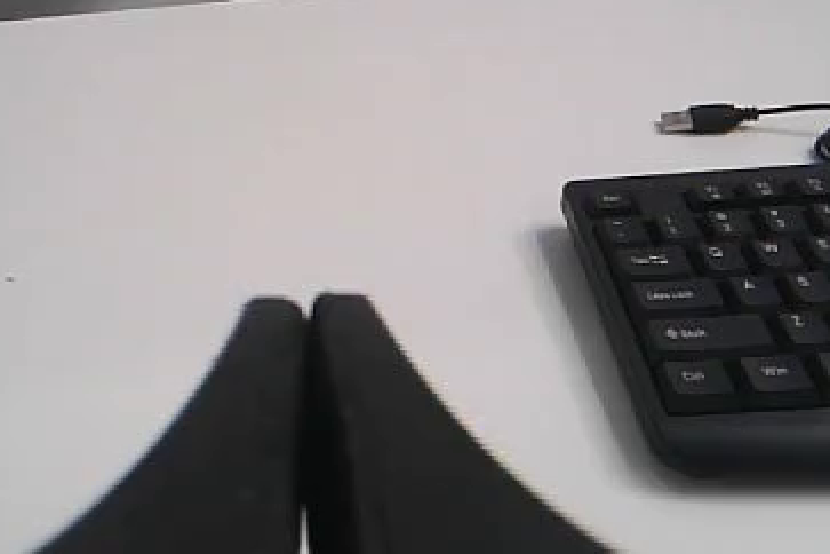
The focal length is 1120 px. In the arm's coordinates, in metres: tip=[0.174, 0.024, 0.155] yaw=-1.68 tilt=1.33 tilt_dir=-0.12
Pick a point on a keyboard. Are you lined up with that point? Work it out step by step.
Keyboard: at (821, 321)
Going straight down, the gripper lands: below the image
Error right in the image ≈ 0.180 m
Error up in the image ≈ 0.194 m
Image right, in the arm's axes = (cos(yaw), sin(yaw)) = (cos(-1.68), sin(-1.68)) = (-0.109, -0.994)
Image up, in the arm's axes = (-sin(yaw), cos(yaw)) = (0.994, -0.109)
Move = error right * image right + error up * image up = 0.180 * (-0.109, -0.994) + 0.194 * (0.994, -0.109) = (0.173, -0.200) m
Target = tip + move = (0.174, 0.024) + (0.173, -0.200) = (0.347, -0.176) m
Length of the move = sqrt(0.173^2 + (-0.200)^2) = 0.264 m
Lined up (within 0.02 m)? 0.264 >= 0.02, so no
